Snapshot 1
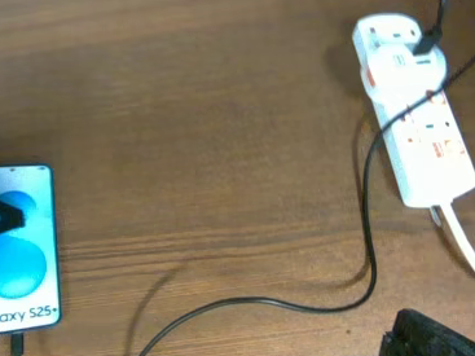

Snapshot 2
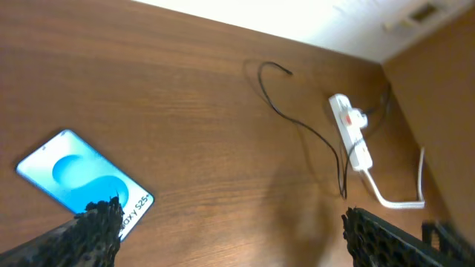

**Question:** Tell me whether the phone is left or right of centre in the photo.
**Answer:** Left.

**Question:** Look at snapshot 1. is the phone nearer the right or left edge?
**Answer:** Left.

